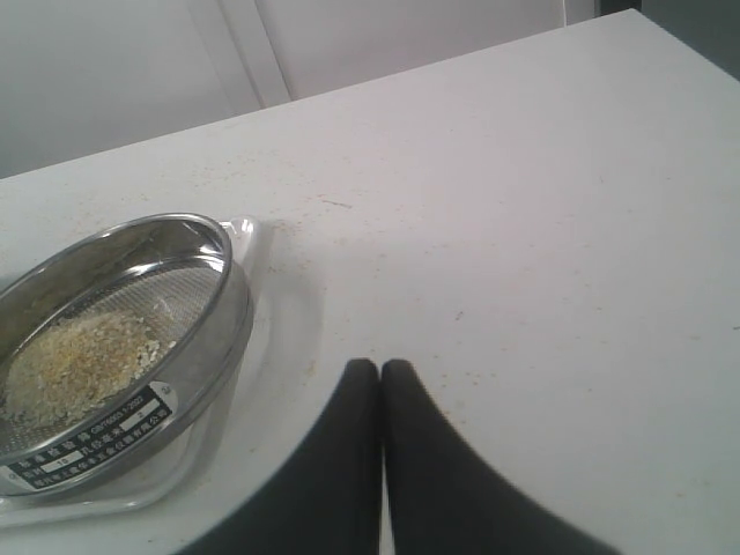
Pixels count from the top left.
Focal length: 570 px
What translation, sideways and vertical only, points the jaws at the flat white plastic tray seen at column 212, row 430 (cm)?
8.4 left and 12.9 down

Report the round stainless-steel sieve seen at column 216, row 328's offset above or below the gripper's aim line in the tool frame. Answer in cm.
8.1 down

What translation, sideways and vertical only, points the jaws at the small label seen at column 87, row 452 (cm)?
13.3 left and 11.4 down

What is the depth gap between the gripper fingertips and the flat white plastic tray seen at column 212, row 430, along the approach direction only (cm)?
16.0

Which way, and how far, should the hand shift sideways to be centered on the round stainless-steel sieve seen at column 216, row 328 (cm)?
8.3 left

